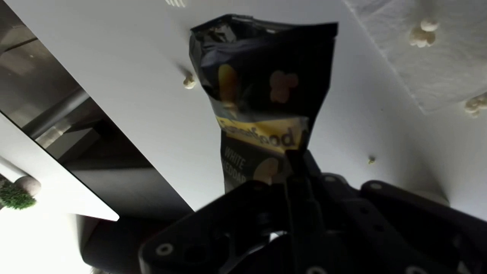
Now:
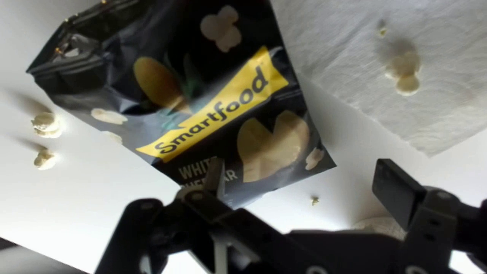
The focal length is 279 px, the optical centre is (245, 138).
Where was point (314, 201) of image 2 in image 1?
[371, 161]
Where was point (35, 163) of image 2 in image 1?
[184, 82]
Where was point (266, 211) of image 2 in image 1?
[329, 161]
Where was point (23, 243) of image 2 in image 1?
[142, 150]
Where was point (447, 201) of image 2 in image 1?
on the gripper
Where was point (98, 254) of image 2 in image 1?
[188, 173]
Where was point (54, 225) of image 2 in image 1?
[170, 139]
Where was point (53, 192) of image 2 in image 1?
[181, 111]
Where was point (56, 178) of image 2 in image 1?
[188, 100]
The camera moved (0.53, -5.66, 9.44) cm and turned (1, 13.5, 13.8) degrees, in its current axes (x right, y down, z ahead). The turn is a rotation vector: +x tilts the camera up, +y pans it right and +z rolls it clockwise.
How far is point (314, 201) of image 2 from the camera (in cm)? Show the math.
In image 1: (371, 161)
Lens distortion: small
Without the rotation = (371, 161) rotated by (-1, -13.5, -13.8) degrees = (301, 143)
Disparity in y = 143 - 201 = -58 px
Pixels from centre = 143 - 138 = 5 px
Depth = (focal length * move down - pixels from centre * move ahead) / disparity = (279 * (-5.66) - 5 * 9.44) / (-58) = (-1579.14 - 47.2) / (-58) = -1626.34 / (-58) = 28.0 cm
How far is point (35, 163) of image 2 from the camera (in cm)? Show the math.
In image 1: (184, 82)
Lens distortion: small
Without the rotation = (184, 82) rotated by (-1, -13.5, -13.8) degrees = (98, 108)
Disparity in x = 98 - 35 = 63 px
Pixels from centre = 98 - 245 = -147 px
Depth = (focal length * move right - pixels from centre * move ahead) / disparity = (279 * 0.53 - (-147) * 9.44) / 63 = (147.87 - (-1387.68)) / 63 = 1535.55 / 63 = 24.4 cm
